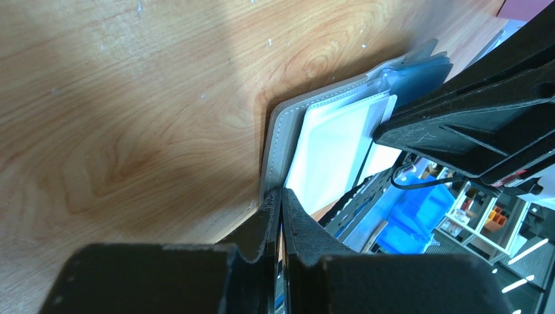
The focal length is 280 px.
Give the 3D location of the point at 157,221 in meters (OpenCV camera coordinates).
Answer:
(-0.043, 0.021, 0.098)

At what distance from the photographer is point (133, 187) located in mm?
82

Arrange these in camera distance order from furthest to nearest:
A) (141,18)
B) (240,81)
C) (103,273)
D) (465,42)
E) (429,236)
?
(429,236), (465,42), (240,81), (141,18), (103,273)

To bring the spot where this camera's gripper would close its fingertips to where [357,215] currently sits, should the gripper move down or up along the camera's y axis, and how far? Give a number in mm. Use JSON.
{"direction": "down", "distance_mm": 55}

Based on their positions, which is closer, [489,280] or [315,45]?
[489,280]

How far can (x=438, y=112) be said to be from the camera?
5.96 inches

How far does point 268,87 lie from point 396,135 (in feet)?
0.30

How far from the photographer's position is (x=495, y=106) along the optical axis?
142 millimetres

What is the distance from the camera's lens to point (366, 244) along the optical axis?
691mm

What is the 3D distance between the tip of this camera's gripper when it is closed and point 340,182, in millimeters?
50

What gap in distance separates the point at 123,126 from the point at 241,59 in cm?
3.9

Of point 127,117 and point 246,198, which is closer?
point 127,117

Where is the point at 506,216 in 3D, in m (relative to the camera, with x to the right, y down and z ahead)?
(3.318, 0.845, 4.136)

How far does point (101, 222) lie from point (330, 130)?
0.328 ft

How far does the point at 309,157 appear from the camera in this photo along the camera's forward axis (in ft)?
0.46

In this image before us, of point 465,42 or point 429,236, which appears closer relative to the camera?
point 465,42

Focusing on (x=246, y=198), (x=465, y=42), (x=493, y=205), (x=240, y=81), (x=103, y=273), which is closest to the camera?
(x=103, y=273)

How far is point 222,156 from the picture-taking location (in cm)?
10.5

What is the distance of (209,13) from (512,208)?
211.49 inches

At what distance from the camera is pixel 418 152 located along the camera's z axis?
0.18 m

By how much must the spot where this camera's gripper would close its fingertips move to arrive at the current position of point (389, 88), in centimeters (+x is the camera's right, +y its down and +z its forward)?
(5.9, -5.6, 0.4)

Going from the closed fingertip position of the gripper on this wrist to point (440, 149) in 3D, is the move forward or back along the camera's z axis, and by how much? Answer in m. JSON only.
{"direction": "forward", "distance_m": 0.031}

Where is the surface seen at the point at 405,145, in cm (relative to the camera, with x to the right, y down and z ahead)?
(7.5, -0.9, 17.1)

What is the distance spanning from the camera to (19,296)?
73 mm

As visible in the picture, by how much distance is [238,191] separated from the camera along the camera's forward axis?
127 millimetres

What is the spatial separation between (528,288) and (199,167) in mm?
5475

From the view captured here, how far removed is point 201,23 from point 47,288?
0.08 metres
